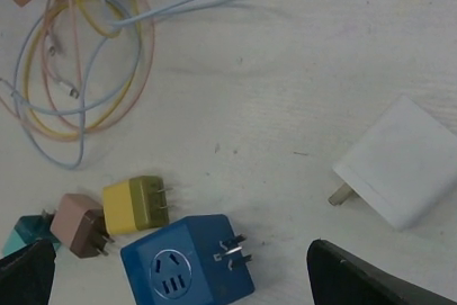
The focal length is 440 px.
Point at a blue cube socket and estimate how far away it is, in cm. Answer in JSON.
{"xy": [187, 270], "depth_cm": 27.2}
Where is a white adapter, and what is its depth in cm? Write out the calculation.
Pixel: (406, 161)
Endpoints: (368, 204), (443, 126)
Span in pixels = sqrt((443 - 368)^2 + (204 - 126)^2) = 108 px
Actual span: about 5.4 cm
Distance = focal length * actual span / span in pixels = 440 * 5.4 / 108 = 22.0 cm
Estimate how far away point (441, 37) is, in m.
0.253
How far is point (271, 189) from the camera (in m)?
0.306
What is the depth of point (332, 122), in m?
0.285
